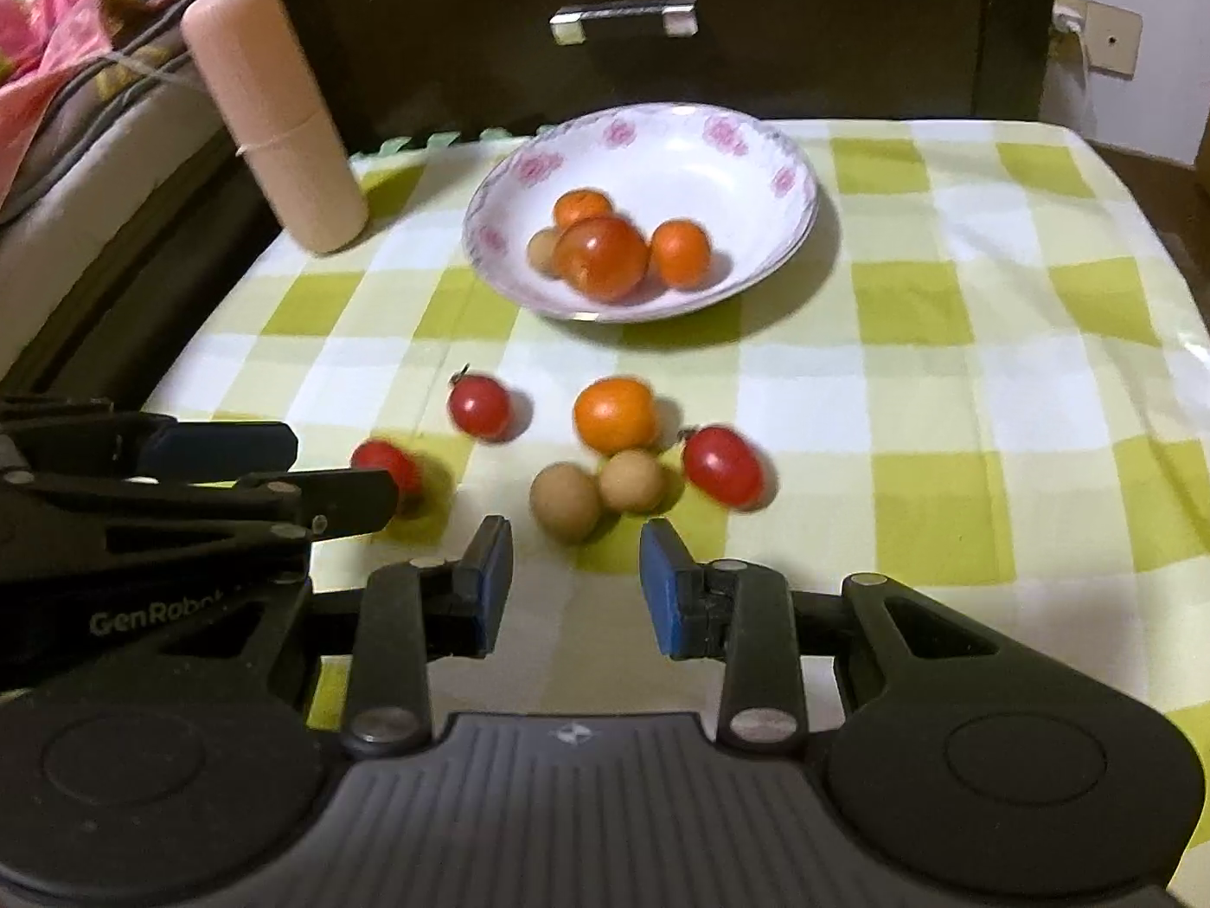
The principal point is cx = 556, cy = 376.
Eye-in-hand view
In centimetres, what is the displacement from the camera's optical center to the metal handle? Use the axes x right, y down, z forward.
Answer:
(5.1, -22.4, 34.4)
